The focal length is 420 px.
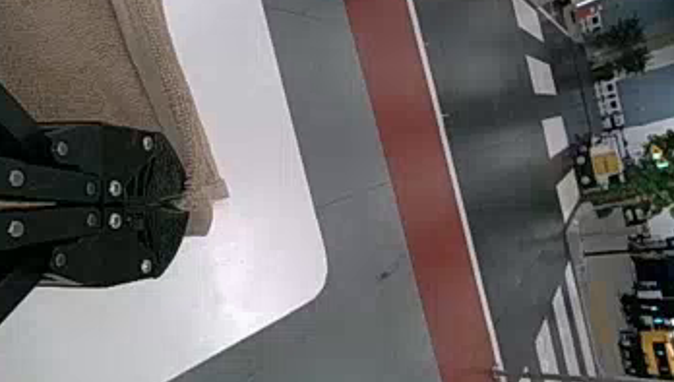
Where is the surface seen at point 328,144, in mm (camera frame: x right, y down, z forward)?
(-39, -201, 1833)

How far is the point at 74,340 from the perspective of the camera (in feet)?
0.804

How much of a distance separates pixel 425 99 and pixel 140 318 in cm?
270.6

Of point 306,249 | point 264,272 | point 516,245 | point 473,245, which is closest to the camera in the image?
point 264,272

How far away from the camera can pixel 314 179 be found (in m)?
1.711

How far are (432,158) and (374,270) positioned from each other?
41.73 inches

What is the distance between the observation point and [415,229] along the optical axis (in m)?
2.351

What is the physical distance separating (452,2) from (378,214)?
8.229 ft

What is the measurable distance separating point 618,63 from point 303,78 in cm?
1331.8

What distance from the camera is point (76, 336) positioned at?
247 millimetres

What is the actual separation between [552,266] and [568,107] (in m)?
4.730

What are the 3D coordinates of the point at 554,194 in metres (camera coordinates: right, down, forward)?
(2.978, 0.054, 5.778)

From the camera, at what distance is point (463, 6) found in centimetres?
396.0

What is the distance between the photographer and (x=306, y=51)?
184.1 cm

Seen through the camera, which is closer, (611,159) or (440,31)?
(440,31)

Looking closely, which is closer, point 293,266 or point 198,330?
point 198,330

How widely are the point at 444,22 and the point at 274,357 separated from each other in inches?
118.29

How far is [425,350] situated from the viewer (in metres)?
2.181

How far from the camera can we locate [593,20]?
11.968 meters

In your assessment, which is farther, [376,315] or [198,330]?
[376,315]

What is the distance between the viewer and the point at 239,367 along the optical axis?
49.75 inches

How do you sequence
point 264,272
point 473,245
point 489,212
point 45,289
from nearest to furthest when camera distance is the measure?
point 45,289, point 264,272, point 473,245, point 489,212

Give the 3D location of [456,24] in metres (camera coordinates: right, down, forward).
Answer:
(1.019, -1.427, 3.643)
